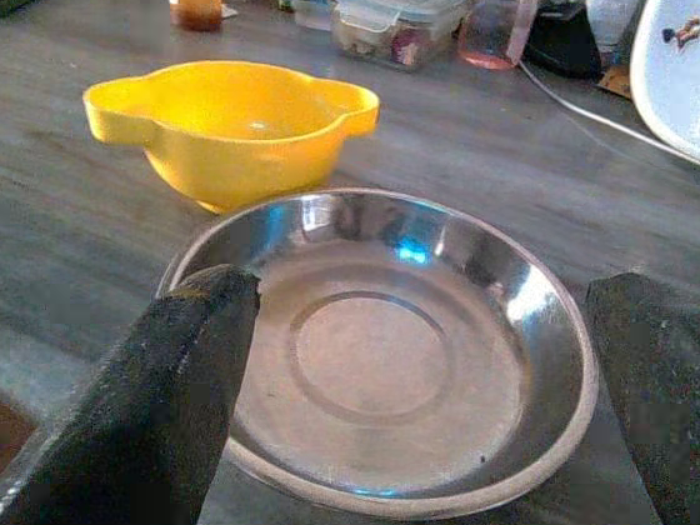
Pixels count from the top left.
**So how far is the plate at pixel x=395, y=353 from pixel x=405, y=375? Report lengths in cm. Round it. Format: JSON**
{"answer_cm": 1}

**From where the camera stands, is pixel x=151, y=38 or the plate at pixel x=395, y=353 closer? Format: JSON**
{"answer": "plate at pixel x=395, y=353"}

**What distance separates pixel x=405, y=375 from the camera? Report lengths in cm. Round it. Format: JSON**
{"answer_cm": 20}

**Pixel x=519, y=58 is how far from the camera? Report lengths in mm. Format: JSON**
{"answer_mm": 557}

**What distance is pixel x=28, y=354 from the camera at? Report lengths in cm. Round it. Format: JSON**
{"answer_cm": 19}

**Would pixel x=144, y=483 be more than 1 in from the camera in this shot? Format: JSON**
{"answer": true}

